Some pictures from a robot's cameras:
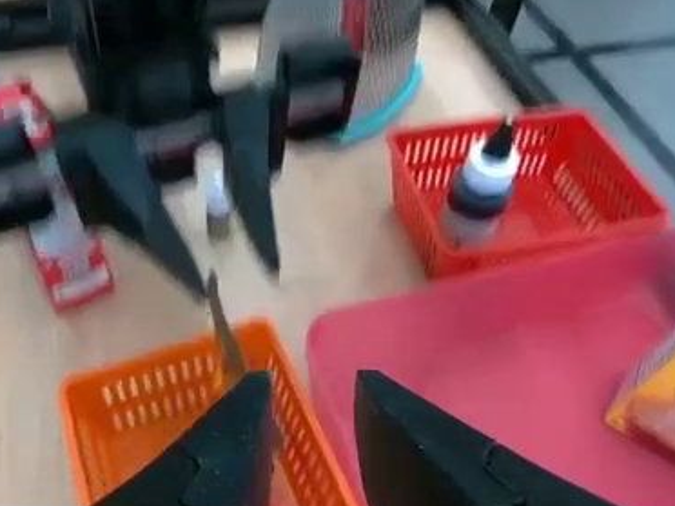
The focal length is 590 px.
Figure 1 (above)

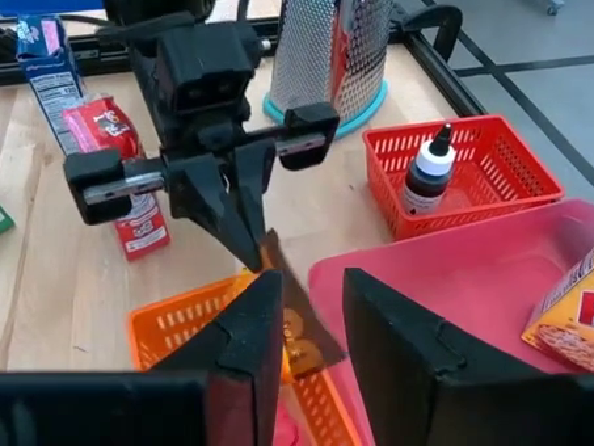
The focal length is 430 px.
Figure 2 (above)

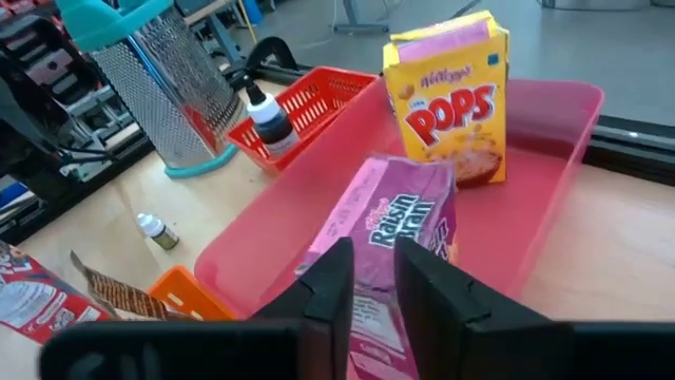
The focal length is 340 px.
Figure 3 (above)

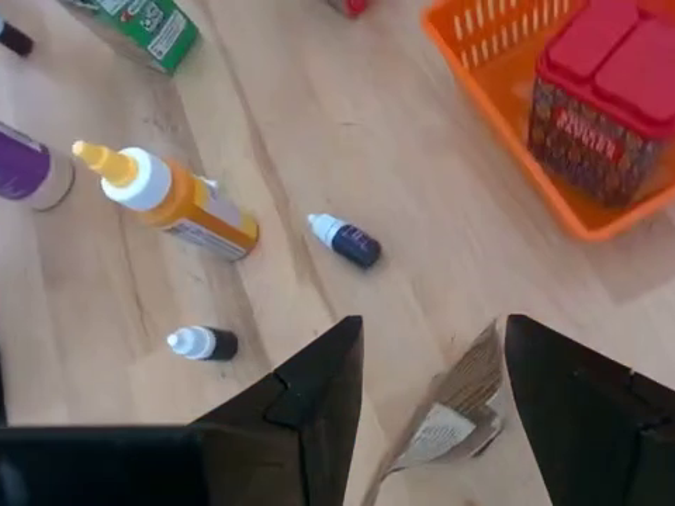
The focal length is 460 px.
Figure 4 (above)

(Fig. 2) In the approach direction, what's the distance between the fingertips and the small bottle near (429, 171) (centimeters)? 23.2cm
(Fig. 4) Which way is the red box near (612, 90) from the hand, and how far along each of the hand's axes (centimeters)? 7.6cm to the right / 5.4cm up / 9.3cm forward
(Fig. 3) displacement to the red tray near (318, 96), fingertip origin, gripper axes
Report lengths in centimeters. 3.9cm to the left / 1.5cm up / 35.7cm forward
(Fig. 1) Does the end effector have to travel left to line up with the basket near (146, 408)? yes
